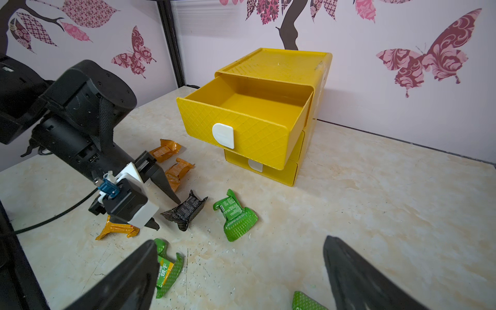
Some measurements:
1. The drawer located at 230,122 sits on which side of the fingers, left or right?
left
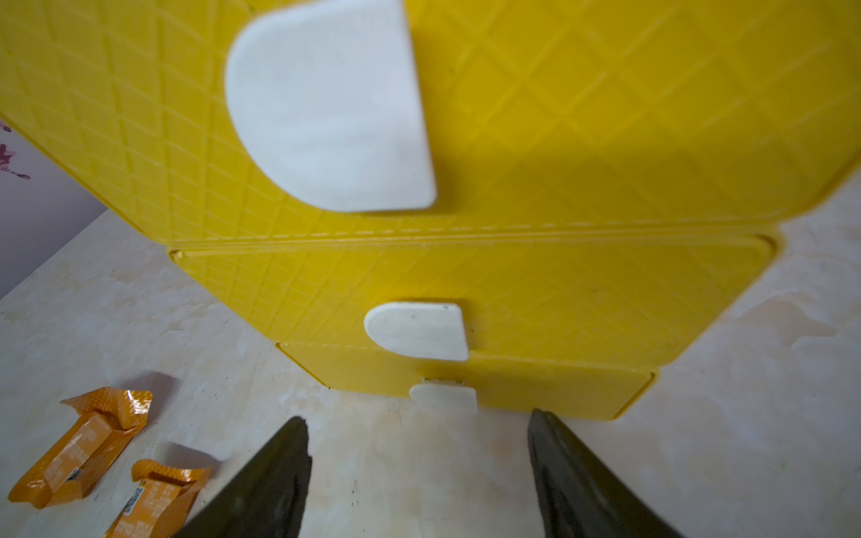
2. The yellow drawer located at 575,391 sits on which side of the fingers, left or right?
right
